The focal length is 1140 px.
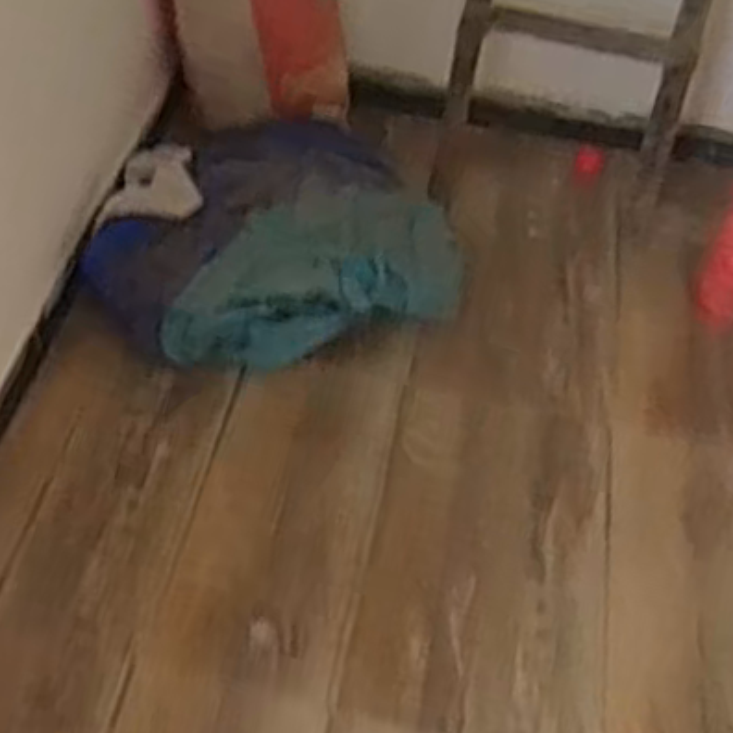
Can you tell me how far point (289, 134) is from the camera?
2.064m

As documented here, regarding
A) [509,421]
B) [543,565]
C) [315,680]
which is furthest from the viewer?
[509,421]

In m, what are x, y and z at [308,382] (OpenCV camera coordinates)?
(-0.091, 0.023, 1.755)

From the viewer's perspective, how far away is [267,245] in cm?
173.6

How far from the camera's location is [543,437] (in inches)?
68.50

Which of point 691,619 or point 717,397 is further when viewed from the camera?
point 717,397

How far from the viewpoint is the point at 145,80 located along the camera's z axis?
1941mm

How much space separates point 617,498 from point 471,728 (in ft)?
1.416

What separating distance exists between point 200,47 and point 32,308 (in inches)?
23.16

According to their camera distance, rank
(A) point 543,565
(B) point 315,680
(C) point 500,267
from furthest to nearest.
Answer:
(C) point 500,267 > (A) point 543,565 > (B) point 315,680

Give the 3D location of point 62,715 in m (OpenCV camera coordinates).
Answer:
(-0.366, 0.418, 1.360)

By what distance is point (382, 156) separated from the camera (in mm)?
2110

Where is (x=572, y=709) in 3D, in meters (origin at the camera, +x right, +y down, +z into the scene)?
(0.247, 0.416, 1.449)

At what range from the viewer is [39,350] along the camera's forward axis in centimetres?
172.4

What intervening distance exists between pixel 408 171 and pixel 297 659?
0.996 metres

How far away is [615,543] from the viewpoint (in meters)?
1.622

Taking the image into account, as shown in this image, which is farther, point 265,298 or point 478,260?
point 478,260

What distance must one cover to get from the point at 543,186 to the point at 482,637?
936 mm

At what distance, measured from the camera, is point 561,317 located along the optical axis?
1895mm

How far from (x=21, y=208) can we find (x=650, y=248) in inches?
42.03

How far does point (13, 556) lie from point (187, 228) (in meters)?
0.551

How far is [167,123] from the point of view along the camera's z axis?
2.070 m

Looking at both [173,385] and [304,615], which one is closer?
[304,615]
